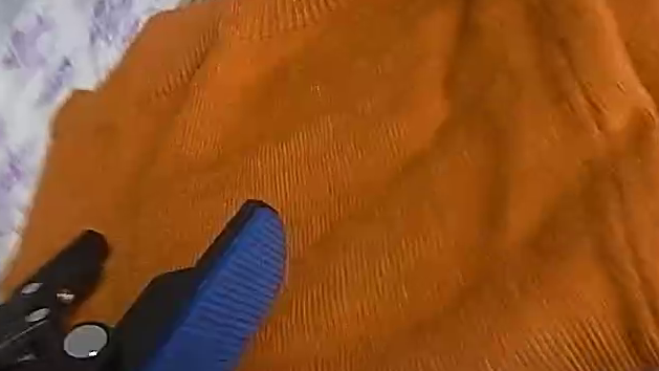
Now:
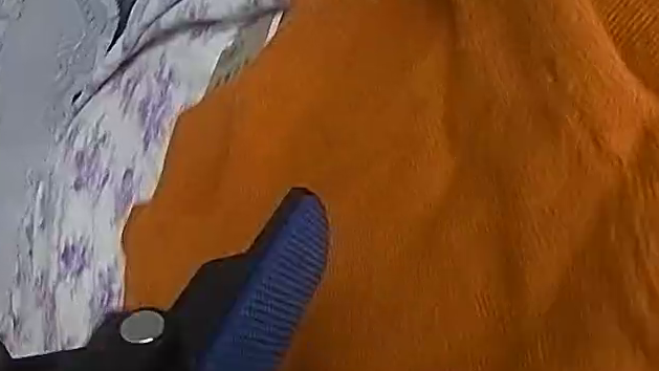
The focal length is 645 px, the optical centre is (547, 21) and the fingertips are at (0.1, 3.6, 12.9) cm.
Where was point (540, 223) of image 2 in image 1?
[529, 169]
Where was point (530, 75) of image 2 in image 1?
[542, 54]
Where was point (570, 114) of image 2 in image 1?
[576, 90]
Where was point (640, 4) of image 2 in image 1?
[651, 22]
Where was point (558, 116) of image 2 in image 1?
[565, 89]
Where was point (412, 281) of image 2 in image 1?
[385, 202]
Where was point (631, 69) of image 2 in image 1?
[634, 69]
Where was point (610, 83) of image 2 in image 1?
[615, 75]
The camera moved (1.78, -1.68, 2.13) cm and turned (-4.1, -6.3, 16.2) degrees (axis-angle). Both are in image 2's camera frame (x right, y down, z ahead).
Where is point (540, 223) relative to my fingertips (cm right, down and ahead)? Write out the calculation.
Match in image 1: (529, 169)
Lens distortion: small
Corrected for the turn = (529, 169) rotated by (4.1, 6.3, -16.2) degrees = (634, 112)
Parallax in y = 112 - 223 = -111 px
Pixels from centre = 112 - 21 = 91 px
Depth = (focal length · move down - pixels from centre · move ahead) / parallax = (645 · (-1.68) - 91 · 2.13) / (-111) = (-1083.6 - 193.83) / (-111) = -1277.43 / (-111) = 11.5 cm
Right of the camera = (x - centre x) · depth / focal length = (540 - 547) · 11.5 / 645 = -0.1 cm
Down from the camera = (y - centre y) · depth / focal length = (223 - 21) · 11.5 / 645 = 3.6 cm
From the fingertips = (right, down, depth) - fingertips = (-0.1, 3.6, 11.5) - (0.1, 3.6, 12.9) = (-0.2, 0.0, -1.4) cm
Would the fingertips close on that exact spot? yes
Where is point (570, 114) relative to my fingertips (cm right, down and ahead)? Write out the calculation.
Match in image 1: (576, 90)
Lens distortion: small
Corrected for the turn = (576, 90) rotated by (4.1, 6.3, -16.2) degrees = (658, 24)
Parallax in y = 24 - 114 = -90 px
Pixels from centre = 24 - 21 = 3 px
Depth = (focal length · move down - pixels from centre · move ahead) / parallax = (645 · (-1.68) - 3 · 2.13) / (-90) = (-1083.6 - 6.39) / (-90) = -1089.99 / (-90) = 12.1 cm
Right of the camera = (x - centre x) · depth / focal length = (570 - 547) · 12.1 / 645 = 0.4 cm
Down from the camera = (y - centre y) · depth / focal length = (114 - 21) · 12.1 / 645 = 1.7 cm
From the fingertips = (right, down, depth) - fingertips = (0.4, 1.7, 12.1) - (0.1, 3.6, 12.9) = (0.3, -1.9, -0.8) cm
Would the fingertips close on that exact spot? no
